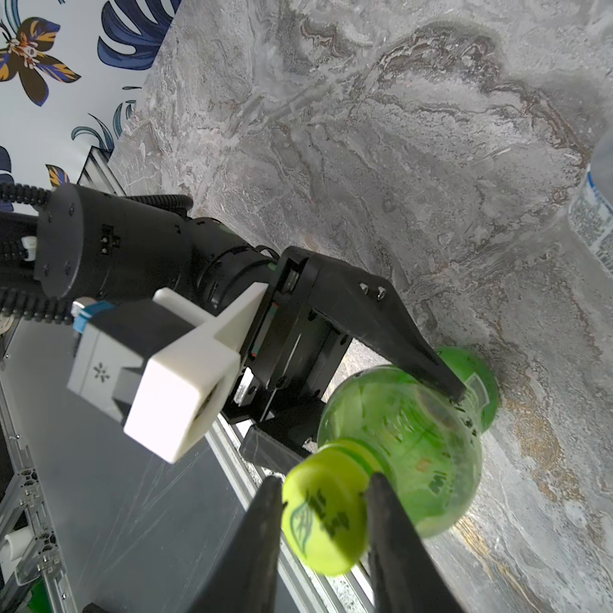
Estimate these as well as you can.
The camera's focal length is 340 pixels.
Operator: Tell me whether the jaws would still fall short of the green bottle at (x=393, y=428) once pushed 2 centimetres along their axis. Write 1 for yes and 0 for no.
Robot: 1
Operator: What's the camera's distance to the yellow-green cap? Round it.
Robot: 9 centimetres
Operator: right of the claw: the green bottle? Write 1 for yes and 0 for no.
Robot: 1
